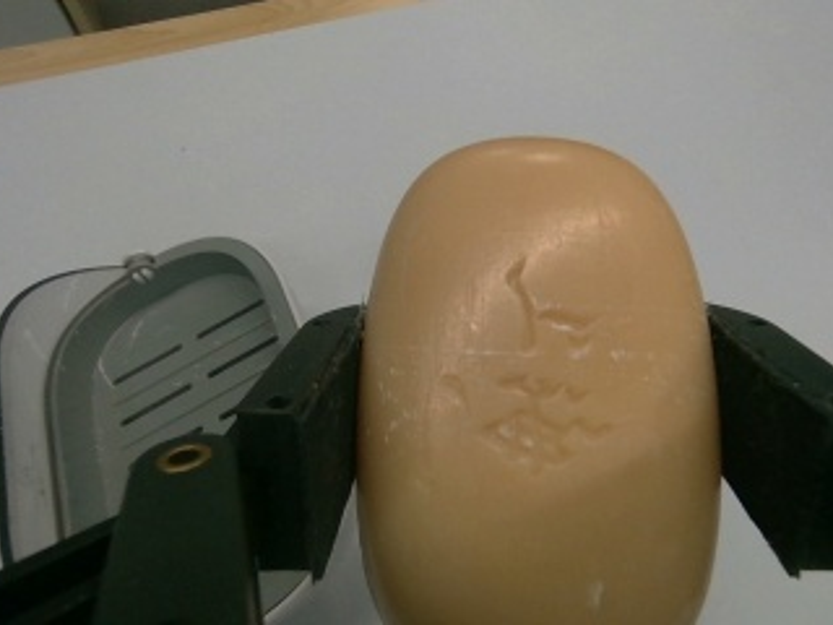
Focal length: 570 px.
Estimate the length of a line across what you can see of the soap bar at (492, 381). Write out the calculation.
Physical size ≈ 5.3 cm
Opposite edges: (363, 381), (714, 381)
Apparent size = 714 - 363 = 351 px
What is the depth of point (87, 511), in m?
0.165
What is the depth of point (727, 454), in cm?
8.7
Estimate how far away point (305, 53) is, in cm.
34.5
